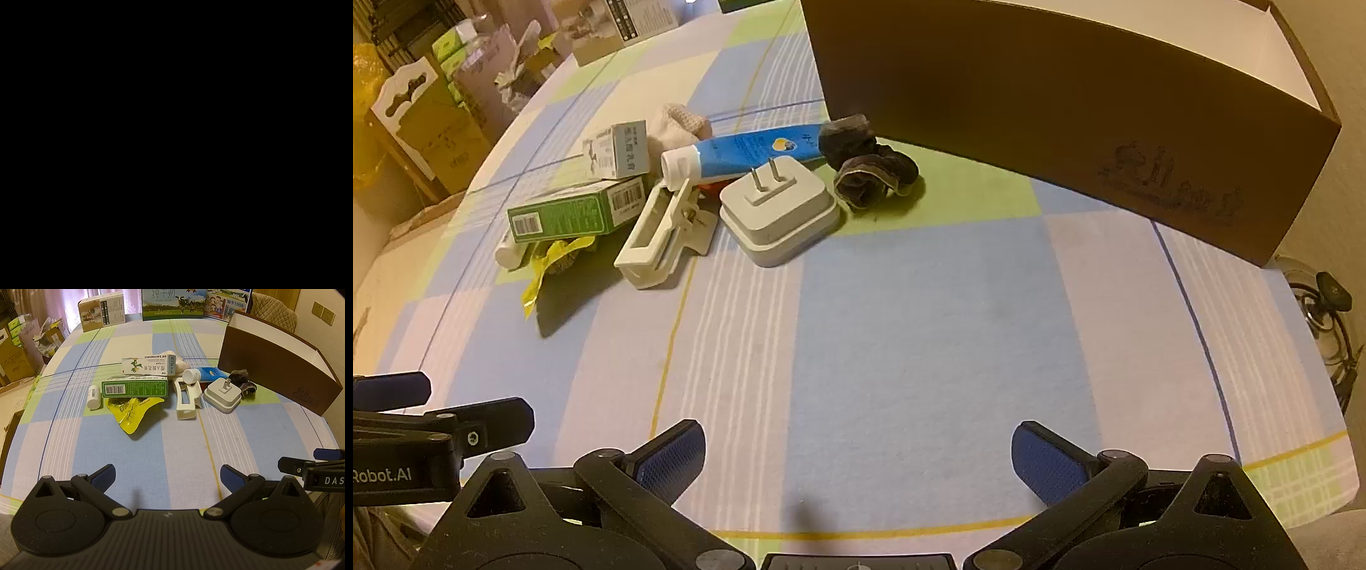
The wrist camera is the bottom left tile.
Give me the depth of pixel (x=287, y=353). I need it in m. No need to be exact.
0.25
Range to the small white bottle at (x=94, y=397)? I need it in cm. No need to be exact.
27
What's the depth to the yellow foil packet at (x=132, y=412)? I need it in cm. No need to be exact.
25
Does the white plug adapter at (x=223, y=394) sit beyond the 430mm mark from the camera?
No.
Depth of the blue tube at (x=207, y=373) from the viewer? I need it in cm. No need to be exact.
32
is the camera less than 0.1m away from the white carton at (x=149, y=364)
No.
